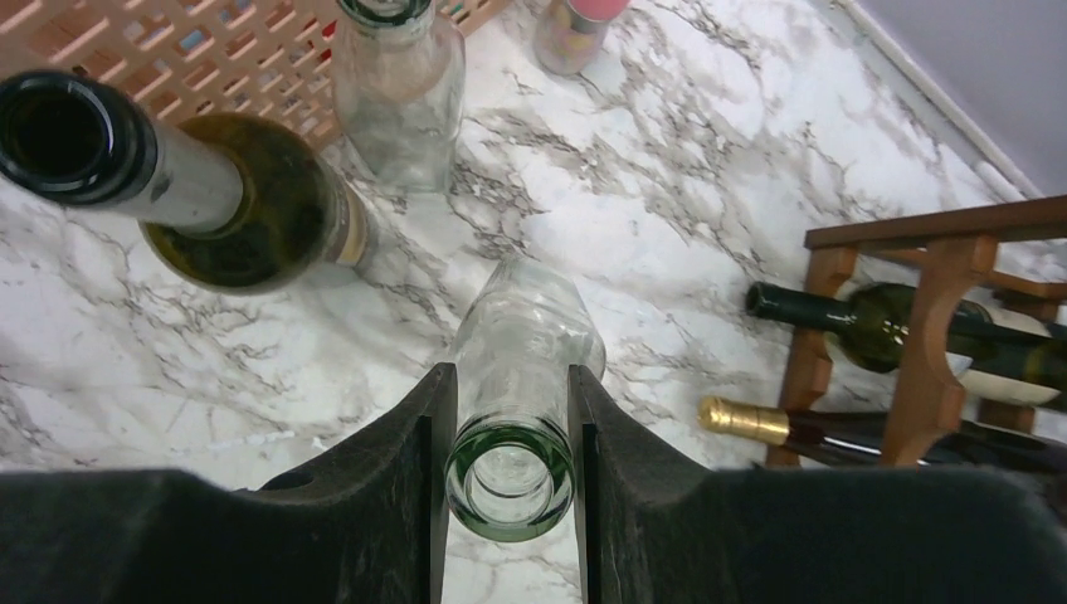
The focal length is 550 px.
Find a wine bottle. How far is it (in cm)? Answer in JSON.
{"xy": [245, 210], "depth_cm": 18.5}
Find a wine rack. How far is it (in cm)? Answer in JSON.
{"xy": [946, 242], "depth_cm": 34.0}
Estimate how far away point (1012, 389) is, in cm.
41.9
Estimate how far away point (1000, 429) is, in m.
0.44
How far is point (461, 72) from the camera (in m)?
0.23
